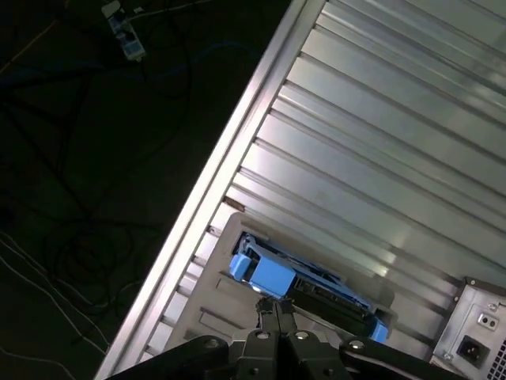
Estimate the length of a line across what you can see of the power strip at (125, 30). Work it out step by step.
Physical span: about 7.2 cm
Opposite edges: (116, 36), (132, 27)
Span in pixels = sqrt((132 - 116)^2 + (36 - 27)^2) = 18 px
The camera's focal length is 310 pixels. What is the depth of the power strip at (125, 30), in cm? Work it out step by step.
Distance from the camera = focal length * physical span / span in pixels = 310 * 7.2 / 18 = 124.0 cm
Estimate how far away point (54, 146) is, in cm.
117.5
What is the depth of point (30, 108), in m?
0.986
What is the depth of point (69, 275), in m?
1.185
